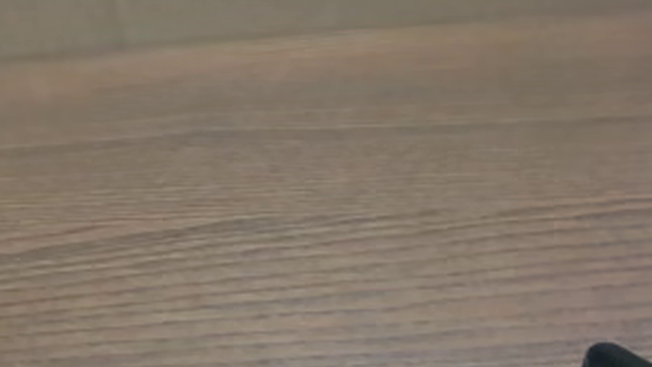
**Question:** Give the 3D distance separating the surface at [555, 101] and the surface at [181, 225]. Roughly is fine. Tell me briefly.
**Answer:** About 27 cm.

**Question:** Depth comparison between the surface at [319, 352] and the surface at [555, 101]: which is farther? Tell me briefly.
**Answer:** That would be the surface at [555, 101].

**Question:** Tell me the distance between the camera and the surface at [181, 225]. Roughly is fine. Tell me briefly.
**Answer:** 41 cm.

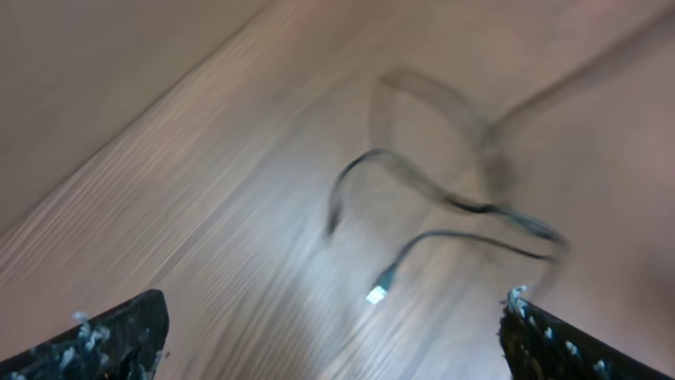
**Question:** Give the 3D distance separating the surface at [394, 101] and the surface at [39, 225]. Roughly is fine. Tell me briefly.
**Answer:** About 47 cm.

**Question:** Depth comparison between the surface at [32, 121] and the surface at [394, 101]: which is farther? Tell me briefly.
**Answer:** That would be the surface at [394, 101].

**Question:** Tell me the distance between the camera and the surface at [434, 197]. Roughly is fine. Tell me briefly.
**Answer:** 45 cm.

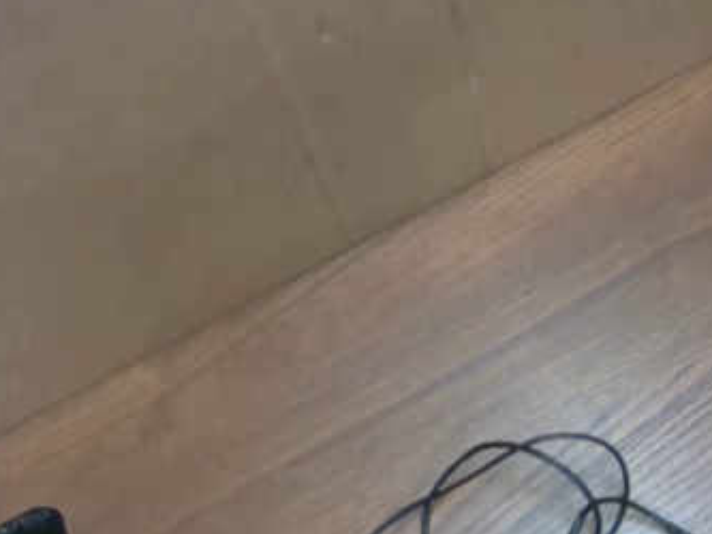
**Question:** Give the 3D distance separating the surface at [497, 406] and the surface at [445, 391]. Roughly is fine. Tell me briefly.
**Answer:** About 5 cm.

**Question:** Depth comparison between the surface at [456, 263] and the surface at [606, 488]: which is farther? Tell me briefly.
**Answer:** That would be the surface at [456, 263].

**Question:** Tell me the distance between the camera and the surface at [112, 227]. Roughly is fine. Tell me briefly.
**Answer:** 56 cm.

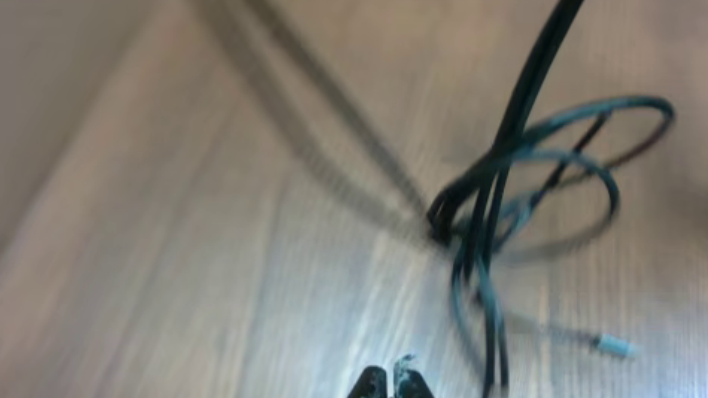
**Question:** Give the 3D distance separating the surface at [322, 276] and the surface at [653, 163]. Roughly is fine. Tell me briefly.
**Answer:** About 36 cm.

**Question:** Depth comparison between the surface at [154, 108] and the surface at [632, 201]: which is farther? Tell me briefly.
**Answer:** That would be the surface at [154, 108].

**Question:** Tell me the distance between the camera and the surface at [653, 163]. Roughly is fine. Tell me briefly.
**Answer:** 48 cm.

